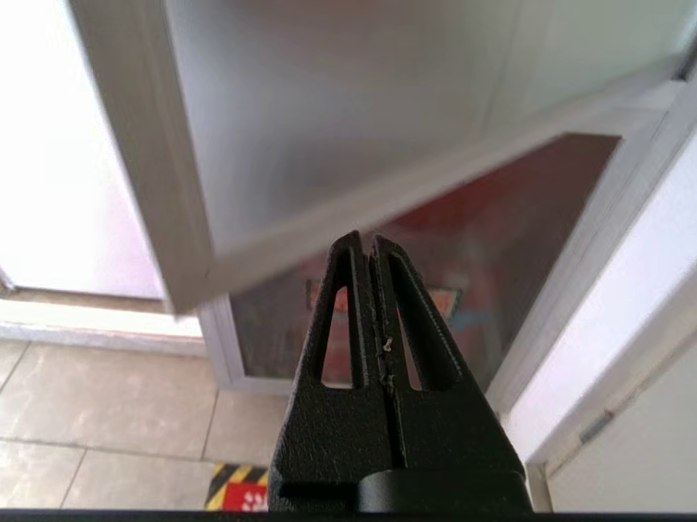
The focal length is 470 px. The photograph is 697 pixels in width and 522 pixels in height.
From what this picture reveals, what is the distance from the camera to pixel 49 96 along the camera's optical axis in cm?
84.2

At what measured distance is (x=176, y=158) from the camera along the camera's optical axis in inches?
8.83

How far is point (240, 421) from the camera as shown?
124.1 centimetres

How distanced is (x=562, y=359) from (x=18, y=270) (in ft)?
4.343

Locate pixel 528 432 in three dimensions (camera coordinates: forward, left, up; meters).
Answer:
(1.026, -0.384, -0.369)

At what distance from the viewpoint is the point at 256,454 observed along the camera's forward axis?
1.185 metres

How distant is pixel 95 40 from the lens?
0.168 meters

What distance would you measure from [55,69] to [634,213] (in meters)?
0.970

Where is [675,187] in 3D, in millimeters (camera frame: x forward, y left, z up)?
(615, -416, 94)

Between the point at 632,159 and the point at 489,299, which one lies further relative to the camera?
the point at 489,299

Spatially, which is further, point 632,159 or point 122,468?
point 122,468

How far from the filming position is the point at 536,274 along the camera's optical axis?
801 mm

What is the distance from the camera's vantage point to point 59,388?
1.271 meters

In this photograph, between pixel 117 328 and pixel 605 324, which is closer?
pixel 605 324

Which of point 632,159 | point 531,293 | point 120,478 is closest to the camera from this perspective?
point 632,159

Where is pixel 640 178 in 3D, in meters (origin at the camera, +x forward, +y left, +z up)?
(0.642, -0.388, 0.110)

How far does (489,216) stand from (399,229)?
137 mm

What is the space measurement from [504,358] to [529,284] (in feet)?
0.748

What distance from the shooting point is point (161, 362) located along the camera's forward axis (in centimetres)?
135.6

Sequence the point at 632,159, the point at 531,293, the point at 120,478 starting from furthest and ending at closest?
the point at 120,478 → the point at 531,293 → the point at 632,159

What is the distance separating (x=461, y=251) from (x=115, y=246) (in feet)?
2.695

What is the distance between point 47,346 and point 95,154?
2.438 feet

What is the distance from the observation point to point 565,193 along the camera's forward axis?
0.681m
